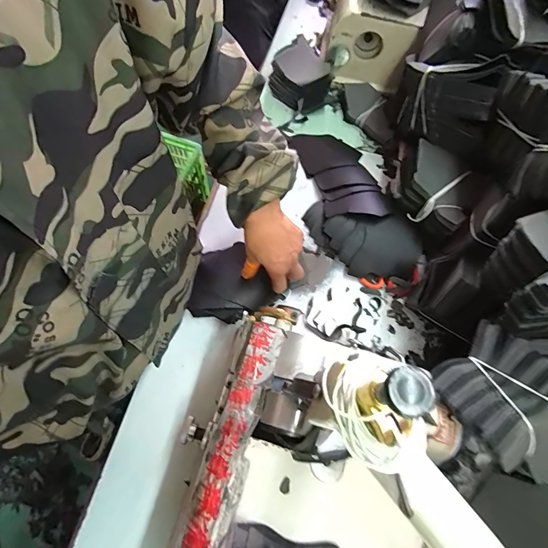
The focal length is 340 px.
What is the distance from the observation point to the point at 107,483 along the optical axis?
1.460ft

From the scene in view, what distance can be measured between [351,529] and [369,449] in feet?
0.613

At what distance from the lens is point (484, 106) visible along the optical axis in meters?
0.475

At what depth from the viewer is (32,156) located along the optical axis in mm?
201

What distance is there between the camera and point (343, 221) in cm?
57.9

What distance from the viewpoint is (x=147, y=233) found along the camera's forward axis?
346mm

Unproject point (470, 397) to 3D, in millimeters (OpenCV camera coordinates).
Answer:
(204, 128, 350)

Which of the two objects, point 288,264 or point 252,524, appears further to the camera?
point 288,264

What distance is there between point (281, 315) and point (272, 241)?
10.4 cm

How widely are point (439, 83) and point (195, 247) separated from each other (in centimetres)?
43.8

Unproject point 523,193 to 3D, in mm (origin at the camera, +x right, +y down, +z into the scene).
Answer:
(298, -96, 402)

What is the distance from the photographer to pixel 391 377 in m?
0.152

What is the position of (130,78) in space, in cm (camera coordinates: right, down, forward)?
(-11.3, -15.4, 26.6)

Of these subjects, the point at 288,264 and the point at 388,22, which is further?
the point at 388,22

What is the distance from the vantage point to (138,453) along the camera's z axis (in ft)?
1.542

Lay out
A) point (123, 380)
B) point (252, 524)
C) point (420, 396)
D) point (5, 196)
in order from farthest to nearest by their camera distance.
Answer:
point (123, 380), point (252, 524), point (5, 196), point (420, 396)

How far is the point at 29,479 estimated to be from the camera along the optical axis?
1082 millimetres

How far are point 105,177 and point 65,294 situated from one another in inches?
3.89

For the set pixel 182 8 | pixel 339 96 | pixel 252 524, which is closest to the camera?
pixel 182 8

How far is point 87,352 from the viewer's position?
34.8 centimetres

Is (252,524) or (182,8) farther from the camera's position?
(252,524)

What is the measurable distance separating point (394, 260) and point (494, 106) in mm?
254

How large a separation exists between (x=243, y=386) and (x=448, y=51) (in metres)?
0.605
